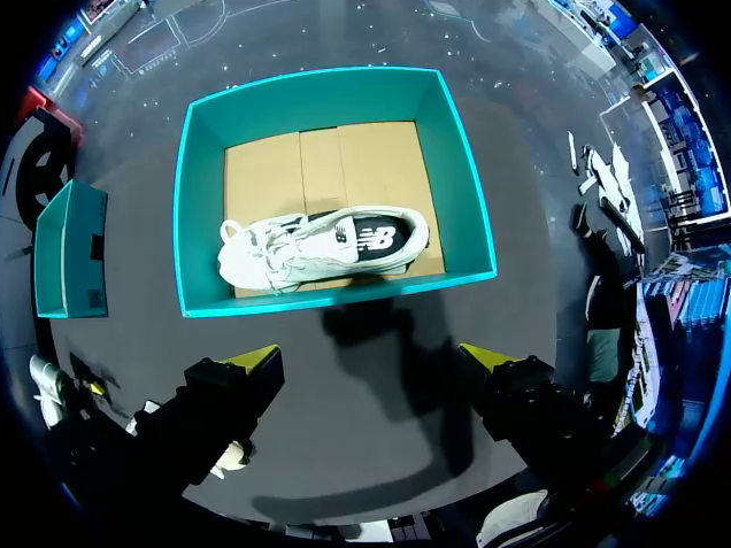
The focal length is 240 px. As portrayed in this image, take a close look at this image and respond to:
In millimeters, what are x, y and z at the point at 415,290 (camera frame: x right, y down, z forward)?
(50, 16, 241)

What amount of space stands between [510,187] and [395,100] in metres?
0.283

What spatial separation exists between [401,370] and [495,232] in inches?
11.77

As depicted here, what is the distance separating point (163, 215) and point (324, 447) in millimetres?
538

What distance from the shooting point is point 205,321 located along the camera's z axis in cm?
35.3

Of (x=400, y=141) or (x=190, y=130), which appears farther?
(x=400, y=141)

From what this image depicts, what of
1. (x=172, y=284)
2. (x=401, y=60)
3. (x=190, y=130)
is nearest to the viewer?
(x=190, y=130)

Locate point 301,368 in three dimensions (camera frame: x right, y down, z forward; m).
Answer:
(-0.104, 0.154, 0.367)

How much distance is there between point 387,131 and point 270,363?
414mm

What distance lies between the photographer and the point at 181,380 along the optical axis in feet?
1.129

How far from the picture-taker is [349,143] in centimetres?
37.3

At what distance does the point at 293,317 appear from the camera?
1.207 feet

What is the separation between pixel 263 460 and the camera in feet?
1.164

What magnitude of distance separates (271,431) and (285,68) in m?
0.738

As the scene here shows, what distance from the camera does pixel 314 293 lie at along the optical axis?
0.289 meters

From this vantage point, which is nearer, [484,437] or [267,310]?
[267,310]

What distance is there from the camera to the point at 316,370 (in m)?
0.370

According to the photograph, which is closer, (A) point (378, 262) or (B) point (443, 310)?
(A) point (378, 262)

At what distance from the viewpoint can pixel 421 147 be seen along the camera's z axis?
1.258 ft

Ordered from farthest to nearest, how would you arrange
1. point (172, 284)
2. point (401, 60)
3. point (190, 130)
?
point (401, 60) > point (172, 284) > point (190, 130)

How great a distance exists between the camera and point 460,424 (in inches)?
15.37

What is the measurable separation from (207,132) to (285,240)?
0.240m

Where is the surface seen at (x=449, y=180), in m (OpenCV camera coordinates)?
(0.120, -0.131, 0.313)
